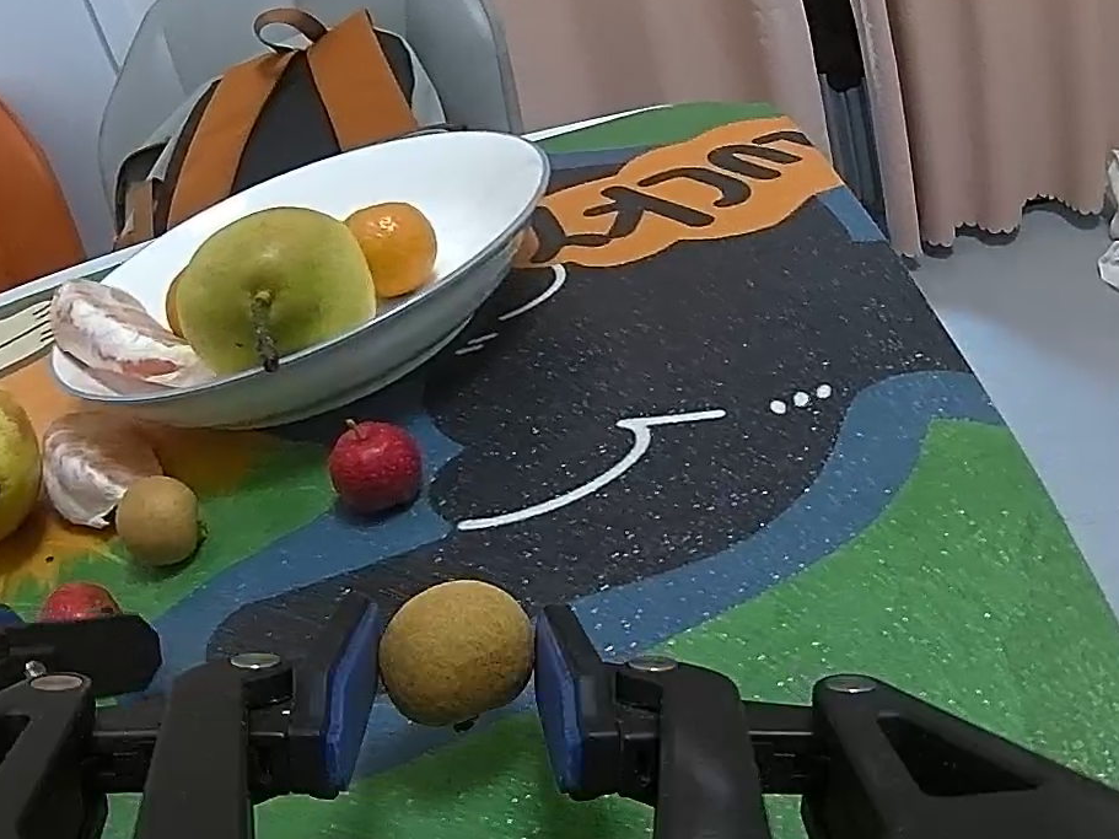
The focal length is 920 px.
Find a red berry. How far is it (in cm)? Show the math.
Pixel: (376, 458)
Edge pixels: (328, 468), (421, 468)
Size in the image = 421 - 328 = 93 px
True size ≈ 2.6 cm
Depth = focal length * true size / size in the image = 920 * 2.6 / 93 = 25.7 cm
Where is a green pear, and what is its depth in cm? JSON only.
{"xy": [280, 280], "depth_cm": 25.3}
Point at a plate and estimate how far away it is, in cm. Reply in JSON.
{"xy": [478, 187], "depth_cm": 37.0}
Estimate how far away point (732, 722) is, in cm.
8.5
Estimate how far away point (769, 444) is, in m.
0.224
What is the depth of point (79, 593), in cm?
22.0
